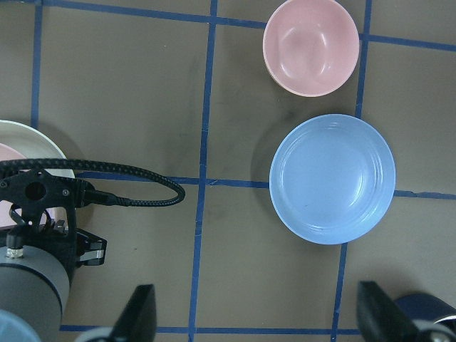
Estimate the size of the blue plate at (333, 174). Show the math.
Physical size ≈ 20.2 cm
Edges: (332, 114), (332, 244)
Size in the image = 244 − 114 = 130 px
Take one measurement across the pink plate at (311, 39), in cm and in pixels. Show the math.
Physical size ≈ 13.4 cm
Edges: (263, 48), (358, 48)
Size in the image = 358 − 263 = 95 px
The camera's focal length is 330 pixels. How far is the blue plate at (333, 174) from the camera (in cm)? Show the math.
Depth = focal length × physical size ÷ size in the image = 330 × 20.2 ÷ 130 = 51.3 cm
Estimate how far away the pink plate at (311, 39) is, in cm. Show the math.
Depth = focal length × physical size ÷ size in the image = 330 × 13.4 ÷ 95 = 46.5 cm
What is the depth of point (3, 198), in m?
0.261
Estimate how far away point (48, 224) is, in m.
0.302
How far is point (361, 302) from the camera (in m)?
0.142
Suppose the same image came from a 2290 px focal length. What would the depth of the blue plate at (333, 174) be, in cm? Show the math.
Depth = focal length × physical size ÷ size in the image = 2290 × 20.2 ÷ 130 = 355.8 cm
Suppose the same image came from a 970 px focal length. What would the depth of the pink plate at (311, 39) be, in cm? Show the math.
Depth = focal length × physical size ÷ size in the image = 970 × 13.4 ÷ 95 = 136.8 cm
